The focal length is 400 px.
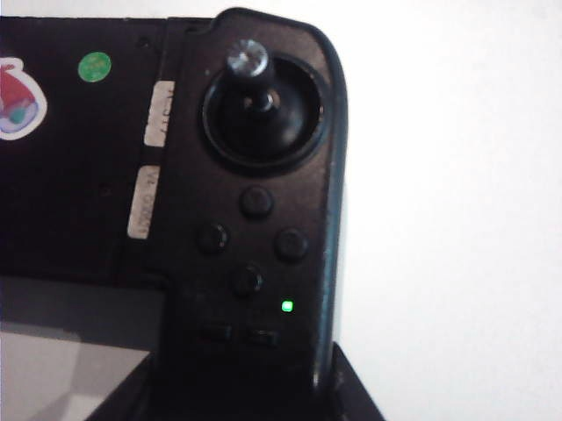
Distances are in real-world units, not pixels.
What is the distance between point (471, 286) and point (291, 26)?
3.78 inches

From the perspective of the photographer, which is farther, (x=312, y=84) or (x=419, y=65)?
(x=419, y=65)

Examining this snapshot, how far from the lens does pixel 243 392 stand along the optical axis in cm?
8.9

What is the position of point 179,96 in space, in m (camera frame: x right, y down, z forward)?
(-0.029, -0.030, 0.107)

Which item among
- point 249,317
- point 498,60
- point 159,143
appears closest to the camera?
point 249,317

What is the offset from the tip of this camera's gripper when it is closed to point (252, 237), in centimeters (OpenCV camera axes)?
(0.1, -3.0, 0.0)

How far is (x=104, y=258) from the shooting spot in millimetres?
109

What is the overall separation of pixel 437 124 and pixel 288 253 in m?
0.076

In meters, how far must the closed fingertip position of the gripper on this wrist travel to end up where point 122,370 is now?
0.067

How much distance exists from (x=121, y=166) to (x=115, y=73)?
0.097 feet

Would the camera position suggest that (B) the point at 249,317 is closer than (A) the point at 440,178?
Yes

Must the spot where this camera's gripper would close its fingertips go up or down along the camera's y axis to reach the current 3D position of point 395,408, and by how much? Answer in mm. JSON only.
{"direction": "down", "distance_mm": 26}

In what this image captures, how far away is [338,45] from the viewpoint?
142 millimetres

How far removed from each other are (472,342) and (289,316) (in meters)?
0.070

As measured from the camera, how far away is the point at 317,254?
3.68 inches

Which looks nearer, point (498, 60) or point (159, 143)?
point (159, 143)

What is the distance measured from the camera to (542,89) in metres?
0.132

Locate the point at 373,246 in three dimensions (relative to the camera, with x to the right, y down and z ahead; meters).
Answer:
(0.029, 0.013, 0.133)

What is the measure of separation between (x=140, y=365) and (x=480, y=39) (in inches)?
5.61

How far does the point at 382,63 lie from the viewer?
139 mm

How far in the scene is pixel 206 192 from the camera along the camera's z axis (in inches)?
3.93

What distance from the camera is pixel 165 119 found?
0.114 m

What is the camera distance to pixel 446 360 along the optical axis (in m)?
0.127

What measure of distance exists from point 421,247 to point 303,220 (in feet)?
0.180

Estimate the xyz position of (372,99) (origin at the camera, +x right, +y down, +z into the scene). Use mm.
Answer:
(30, -38, 138)

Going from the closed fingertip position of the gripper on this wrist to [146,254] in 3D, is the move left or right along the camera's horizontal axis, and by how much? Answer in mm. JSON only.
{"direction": "left", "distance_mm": 26}

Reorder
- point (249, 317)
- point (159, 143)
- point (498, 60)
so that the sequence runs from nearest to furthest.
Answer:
point (249, 317) < point (159, 143) < point (498, 60)
